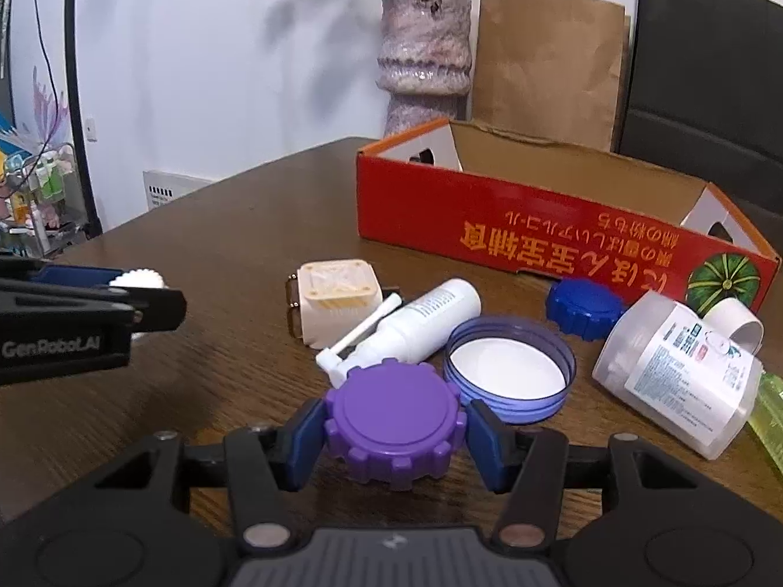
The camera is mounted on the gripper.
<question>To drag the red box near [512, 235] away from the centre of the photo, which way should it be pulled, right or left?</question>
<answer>right</answer>
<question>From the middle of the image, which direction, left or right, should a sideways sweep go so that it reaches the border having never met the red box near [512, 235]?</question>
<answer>left</answer>
